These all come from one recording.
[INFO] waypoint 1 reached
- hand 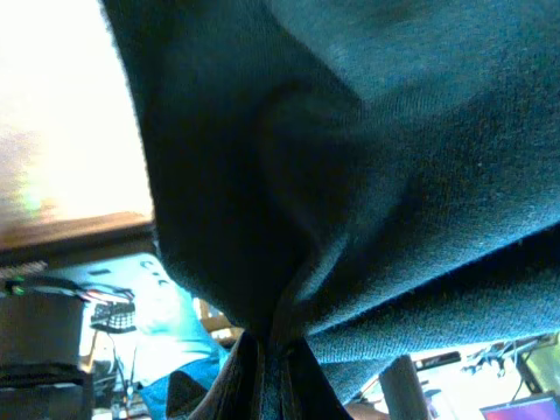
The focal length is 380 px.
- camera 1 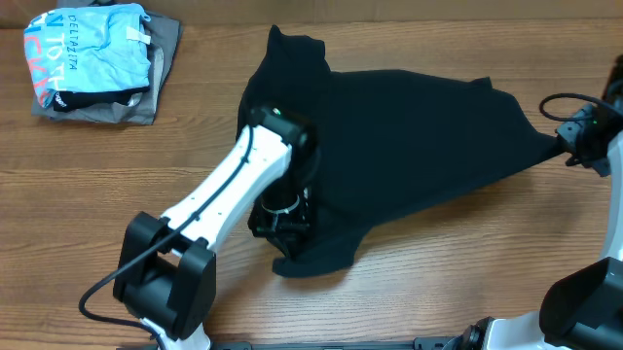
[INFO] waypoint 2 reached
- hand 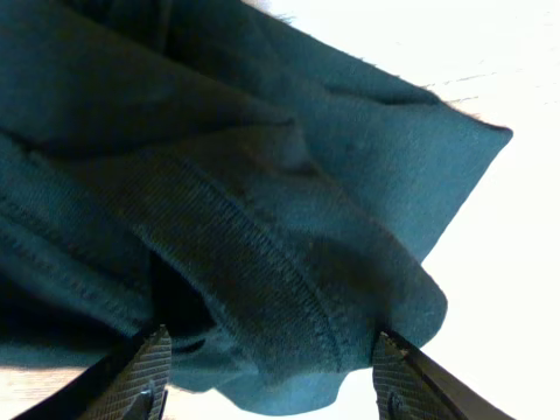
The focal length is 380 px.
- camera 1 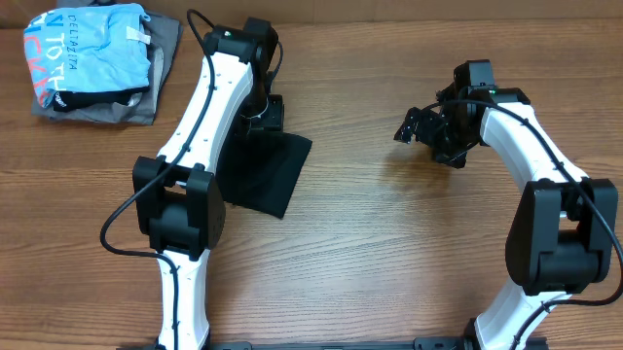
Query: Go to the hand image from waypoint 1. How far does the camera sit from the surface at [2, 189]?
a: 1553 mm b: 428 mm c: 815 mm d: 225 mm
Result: d
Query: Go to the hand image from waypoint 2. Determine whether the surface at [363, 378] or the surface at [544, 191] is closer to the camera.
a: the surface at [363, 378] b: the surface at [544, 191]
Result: b
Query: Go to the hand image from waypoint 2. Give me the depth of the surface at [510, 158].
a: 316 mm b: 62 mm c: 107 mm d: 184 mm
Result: d
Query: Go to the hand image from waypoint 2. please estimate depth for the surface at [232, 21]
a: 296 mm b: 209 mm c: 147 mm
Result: c
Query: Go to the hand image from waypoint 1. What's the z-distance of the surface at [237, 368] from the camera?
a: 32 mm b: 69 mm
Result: b
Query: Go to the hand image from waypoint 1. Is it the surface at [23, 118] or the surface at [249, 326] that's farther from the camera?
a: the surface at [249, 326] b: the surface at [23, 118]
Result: b
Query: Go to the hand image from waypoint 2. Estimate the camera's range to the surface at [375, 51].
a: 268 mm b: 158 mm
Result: b
